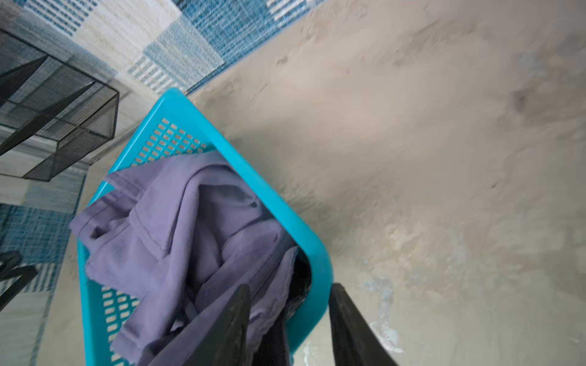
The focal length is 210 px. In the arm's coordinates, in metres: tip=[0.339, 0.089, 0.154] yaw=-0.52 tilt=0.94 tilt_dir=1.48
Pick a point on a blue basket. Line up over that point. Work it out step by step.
Blue basket: pixel (285, 214)
Where the gripper would land: (323, 290)
Gap right in the image ≈ -0.024 m
Gap up in the image ≈ 0.046 m
Image right, in the arm's axes = (cos(yaw), sin(yaw)) = (cos(-0.52), sin(-0.52)) = (0.868, -0.497)
Image up, in the arm's axes = (-sin(yaw), cos(yaw)) = (0.497, 0.868)
Move = gap right · image right + gap up · image up = -0.024 · (0.868, -0.497) + 0.046 · (0.497, 0.868) = (0.002, 0.052) m
Goal = tip + move = (0.339, 0.089) + (0.002, 0.052) = (0.341, 0.141) m
Distance to move = √(0.002² + 0.052²) = 0.052 m
Already lined up (within 0.02 m)? 0.052 ≥ 0.02, so no
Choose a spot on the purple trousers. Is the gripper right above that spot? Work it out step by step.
Purple trousers: pixel (178, 228)
Where the gripper would land: (323, 290)
Gap right in the image ≈ -0.145 m
Gap up in the image ≈ 0.044 m
Image right, in the arm's axes = (cos(yaw), sin(yaw)) = (cos(-0.52), sin(-0.52)) = (0.868, -0.497)
Image up, in the arm's axes = (-sin(yaw), cos(yaw)) = (0.497, 0.868)
Move = gap right · image right + gap up · image up = -0.145 · (0.868, -0.497) + 0.044 · (0.497, 0.868) = (-0.104, 0.110) m
Goal = tip + move = (0.339, 0.089) + (-0.104, 0.110) = (0.235, 0.199) m
Distance to move = √((-0.104)² + 0.110²) = 0.151 m
Lined up (within 0.02 m)? 0.151 ≥ 0.02, so no
